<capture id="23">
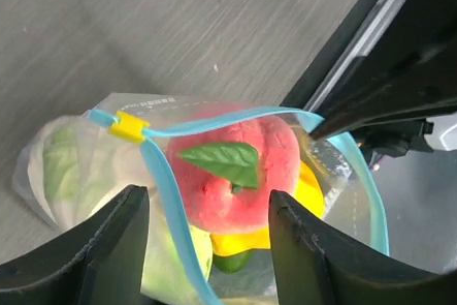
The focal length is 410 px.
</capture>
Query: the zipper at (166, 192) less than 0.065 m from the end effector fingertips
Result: Yep
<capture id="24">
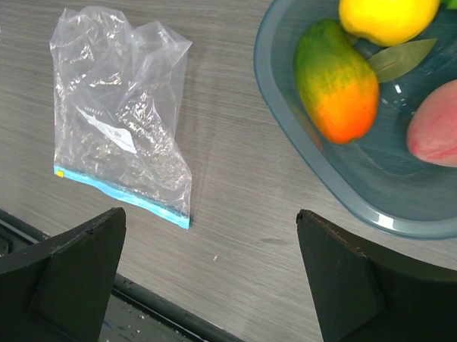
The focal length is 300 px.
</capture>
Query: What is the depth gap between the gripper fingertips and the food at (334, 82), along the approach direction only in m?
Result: 0.149 m
